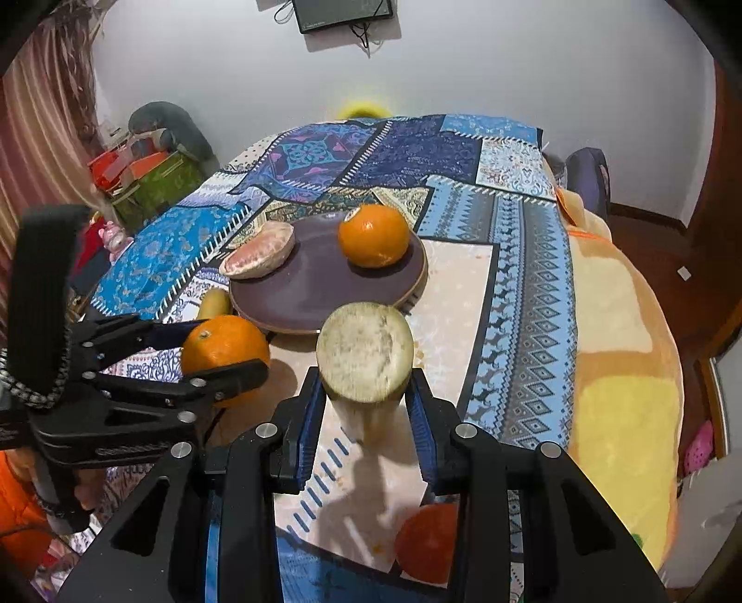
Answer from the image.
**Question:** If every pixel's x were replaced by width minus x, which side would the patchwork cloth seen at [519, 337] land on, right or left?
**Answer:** Left

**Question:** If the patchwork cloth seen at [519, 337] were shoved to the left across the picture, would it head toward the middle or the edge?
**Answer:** The middle

